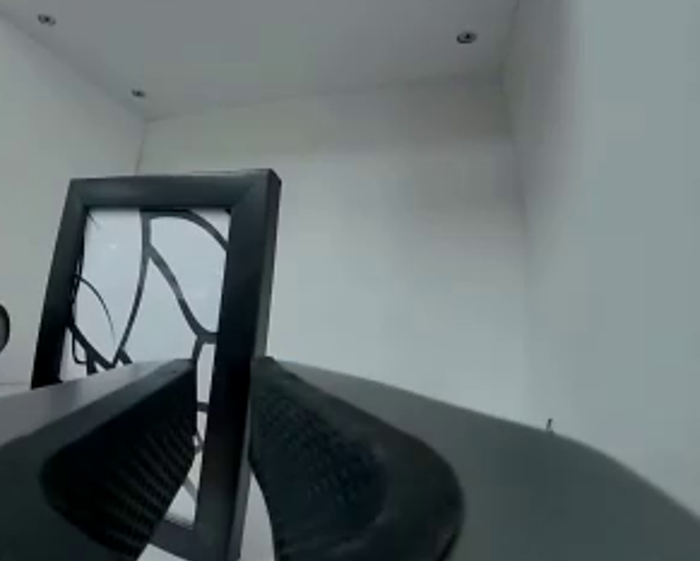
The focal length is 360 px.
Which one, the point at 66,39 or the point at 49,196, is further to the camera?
the point at 49,196

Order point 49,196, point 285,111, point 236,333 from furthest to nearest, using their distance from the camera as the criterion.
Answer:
point 285,111 → point 49,196 → point 236,333

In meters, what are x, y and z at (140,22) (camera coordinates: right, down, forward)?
(-0.147, -0.190, 0.193)

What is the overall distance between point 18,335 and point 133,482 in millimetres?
260

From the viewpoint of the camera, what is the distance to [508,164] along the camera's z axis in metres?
0.293

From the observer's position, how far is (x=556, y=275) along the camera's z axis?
0.760 ft

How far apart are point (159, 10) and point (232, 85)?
0.109 metres

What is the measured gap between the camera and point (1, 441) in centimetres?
4.7

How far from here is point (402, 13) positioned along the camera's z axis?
0.711ft

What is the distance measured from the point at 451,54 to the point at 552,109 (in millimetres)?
103

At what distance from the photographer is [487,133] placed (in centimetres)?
29.6

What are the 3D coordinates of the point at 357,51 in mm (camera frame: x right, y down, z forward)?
(15, -176, 256)

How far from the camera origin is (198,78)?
27.6 cm

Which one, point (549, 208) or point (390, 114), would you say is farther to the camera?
point (390, 114)

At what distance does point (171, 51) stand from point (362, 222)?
21.8 cm

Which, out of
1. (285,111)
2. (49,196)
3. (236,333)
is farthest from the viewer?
(285,111)

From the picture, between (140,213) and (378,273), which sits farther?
(378,273)

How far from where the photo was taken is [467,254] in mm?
297

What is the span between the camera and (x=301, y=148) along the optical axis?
319 millimetres

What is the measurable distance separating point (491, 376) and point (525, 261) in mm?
88

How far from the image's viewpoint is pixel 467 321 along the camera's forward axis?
11.67 inches

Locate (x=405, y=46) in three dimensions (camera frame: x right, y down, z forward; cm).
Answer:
(5.3, -17.4, 25.3)

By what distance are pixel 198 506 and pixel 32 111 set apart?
0.312m
